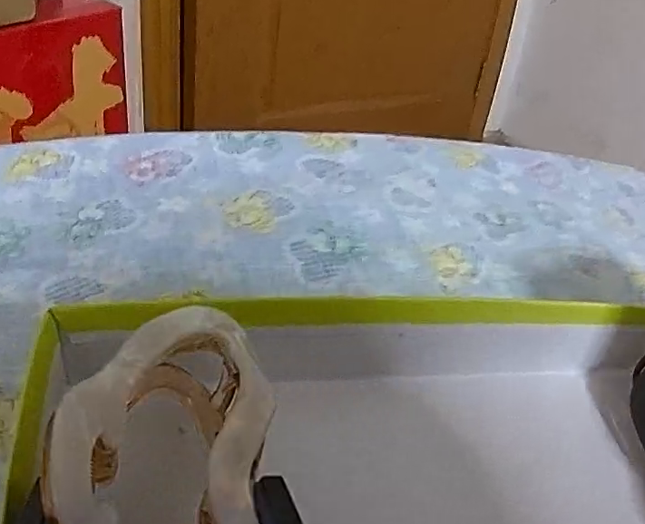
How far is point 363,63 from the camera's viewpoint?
3.454 feet

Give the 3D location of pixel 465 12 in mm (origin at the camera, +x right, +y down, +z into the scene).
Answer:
(351, -555, 1141)

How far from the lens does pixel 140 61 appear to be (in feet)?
2.656

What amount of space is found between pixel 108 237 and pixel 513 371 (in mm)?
169

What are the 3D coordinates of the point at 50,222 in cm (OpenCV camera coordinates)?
(-11.5, -1.9, 21.9)

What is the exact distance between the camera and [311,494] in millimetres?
147

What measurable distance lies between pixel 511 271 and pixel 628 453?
10.1 cm

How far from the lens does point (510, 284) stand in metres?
0.249

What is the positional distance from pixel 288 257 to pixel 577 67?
4.238 ft

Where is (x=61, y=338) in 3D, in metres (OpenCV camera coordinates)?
(-0.072, 0.021, 0.141)

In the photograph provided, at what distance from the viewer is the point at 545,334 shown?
0.636 ft

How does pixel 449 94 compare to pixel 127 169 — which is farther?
pixel 449 94

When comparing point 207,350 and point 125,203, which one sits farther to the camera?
point 125,203

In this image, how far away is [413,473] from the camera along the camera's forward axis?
160mm

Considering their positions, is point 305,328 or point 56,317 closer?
point 56,317

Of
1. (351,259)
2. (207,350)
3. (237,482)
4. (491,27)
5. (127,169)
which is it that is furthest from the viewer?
(491,27)

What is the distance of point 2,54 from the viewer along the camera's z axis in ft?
1.697

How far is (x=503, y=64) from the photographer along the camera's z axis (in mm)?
1331

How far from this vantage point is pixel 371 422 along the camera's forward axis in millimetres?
171

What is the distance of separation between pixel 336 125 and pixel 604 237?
85.3cm

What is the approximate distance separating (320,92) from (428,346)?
0.920m

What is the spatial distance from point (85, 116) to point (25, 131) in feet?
0.263

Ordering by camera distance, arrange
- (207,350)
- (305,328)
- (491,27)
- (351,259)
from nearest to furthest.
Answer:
1. (207,350)
2. (305,328)
3. (351,259)
4. (491,27)
